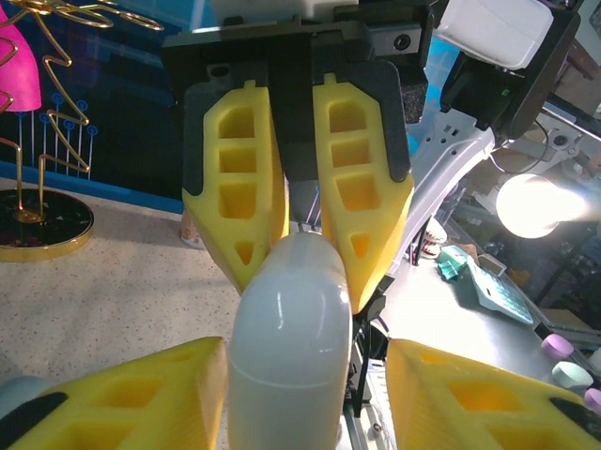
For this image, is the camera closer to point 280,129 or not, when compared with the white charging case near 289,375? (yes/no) No
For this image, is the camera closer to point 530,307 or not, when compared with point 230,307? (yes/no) No
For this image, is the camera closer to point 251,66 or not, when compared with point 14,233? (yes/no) Yes
